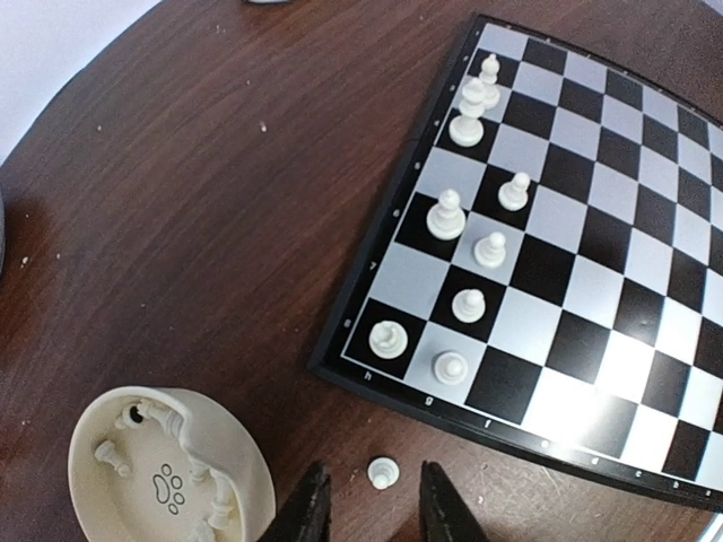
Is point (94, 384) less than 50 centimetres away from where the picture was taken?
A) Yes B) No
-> A) Yes
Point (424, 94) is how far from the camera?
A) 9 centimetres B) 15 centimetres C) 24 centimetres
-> C) 24 centimetres
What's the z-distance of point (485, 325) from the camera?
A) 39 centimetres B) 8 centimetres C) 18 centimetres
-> C) 18 centimetres
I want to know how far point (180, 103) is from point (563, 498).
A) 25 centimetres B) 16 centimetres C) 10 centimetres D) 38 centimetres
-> D) 38 centimetres
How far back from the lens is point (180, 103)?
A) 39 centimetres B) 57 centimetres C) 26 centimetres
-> C) 26 centimetres
